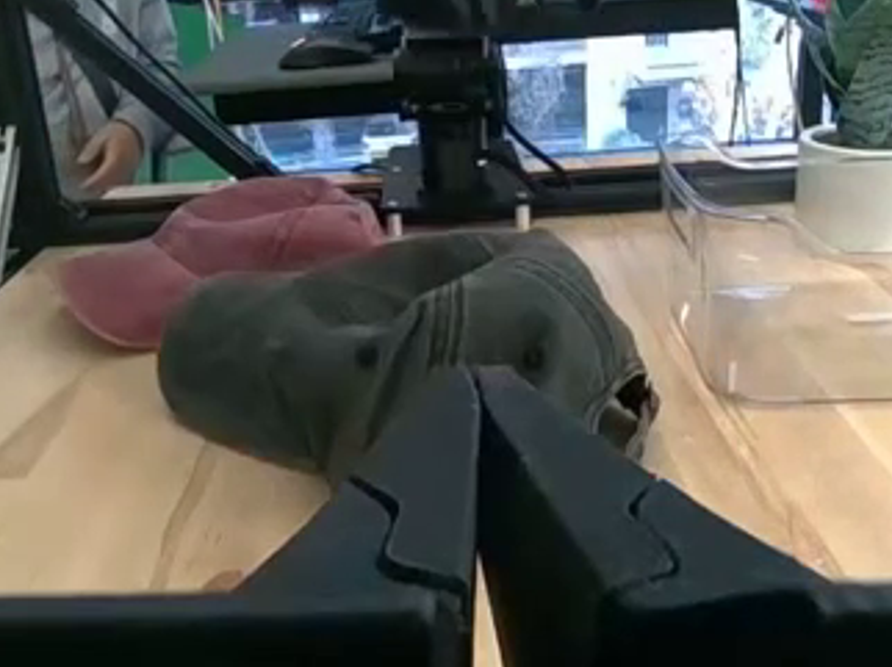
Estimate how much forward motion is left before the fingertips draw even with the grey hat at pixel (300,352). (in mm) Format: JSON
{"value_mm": 281}

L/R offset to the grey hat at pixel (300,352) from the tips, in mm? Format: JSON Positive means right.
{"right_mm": -56}

